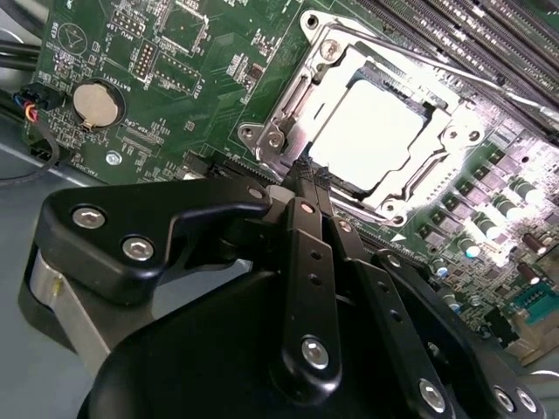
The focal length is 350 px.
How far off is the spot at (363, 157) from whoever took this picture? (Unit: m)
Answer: 0.164
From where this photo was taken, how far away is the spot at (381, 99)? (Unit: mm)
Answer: 150
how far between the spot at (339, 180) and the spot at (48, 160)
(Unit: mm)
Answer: 142
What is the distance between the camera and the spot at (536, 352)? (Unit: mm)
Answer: 203
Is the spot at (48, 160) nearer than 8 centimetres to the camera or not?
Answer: No
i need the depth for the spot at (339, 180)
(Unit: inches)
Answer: 6.8
